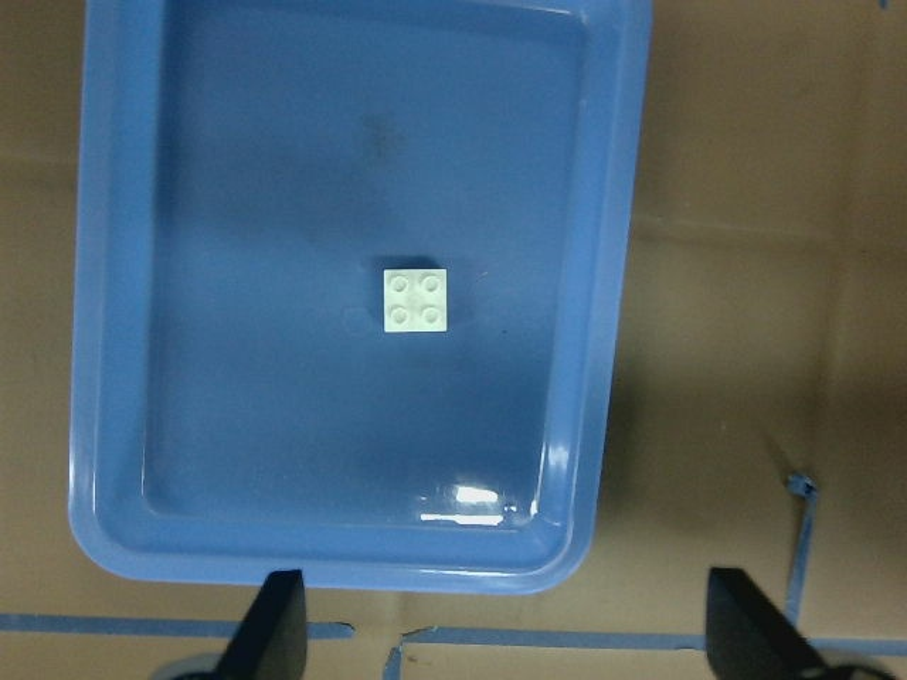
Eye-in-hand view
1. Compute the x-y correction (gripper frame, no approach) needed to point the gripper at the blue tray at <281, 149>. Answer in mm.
Left 112 millimetres, up 144 millimetres
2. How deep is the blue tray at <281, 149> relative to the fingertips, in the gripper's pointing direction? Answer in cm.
22.5 centimetres
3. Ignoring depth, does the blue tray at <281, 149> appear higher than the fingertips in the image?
Yes
